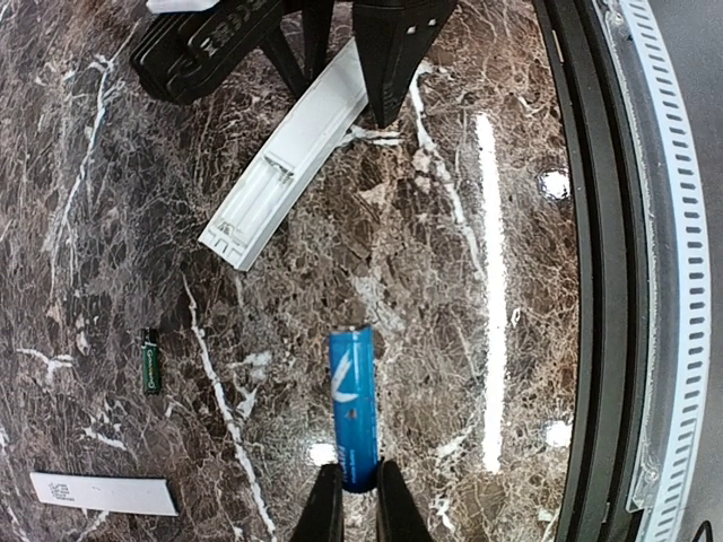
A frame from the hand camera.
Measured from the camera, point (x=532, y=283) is 21 centimeters away.
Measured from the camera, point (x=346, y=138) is 22 centimeters away.
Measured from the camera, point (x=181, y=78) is 10 centimeters away.
